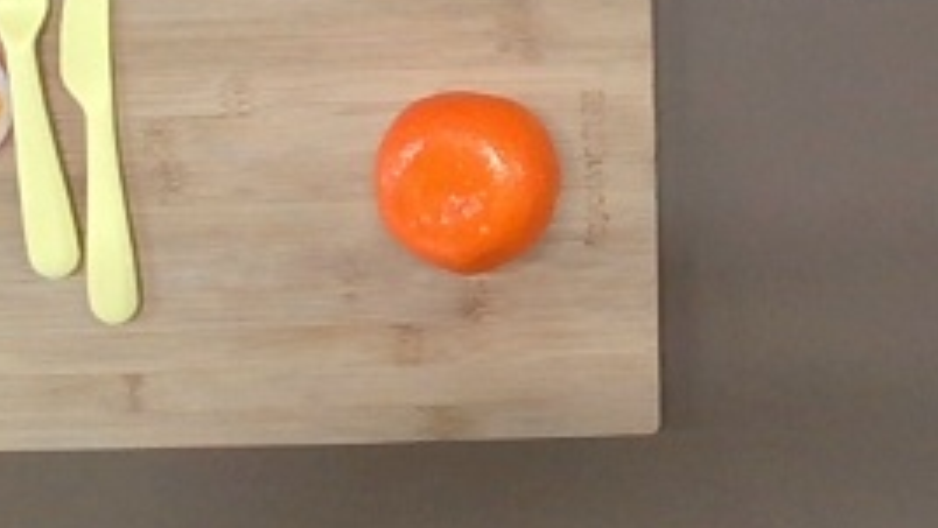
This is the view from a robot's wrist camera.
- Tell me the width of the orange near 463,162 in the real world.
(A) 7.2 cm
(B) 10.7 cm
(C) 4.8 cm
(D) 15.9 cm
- A
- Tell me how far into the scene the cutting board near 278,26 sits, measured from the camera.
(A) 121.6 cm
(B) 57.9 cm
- B
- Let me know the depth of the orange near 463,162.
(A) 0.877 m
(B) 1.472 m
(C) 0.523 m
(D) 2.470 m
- C
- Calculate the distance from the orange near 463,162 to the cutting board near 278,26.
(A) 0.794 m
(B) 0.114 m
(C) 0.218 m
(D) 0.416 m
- B
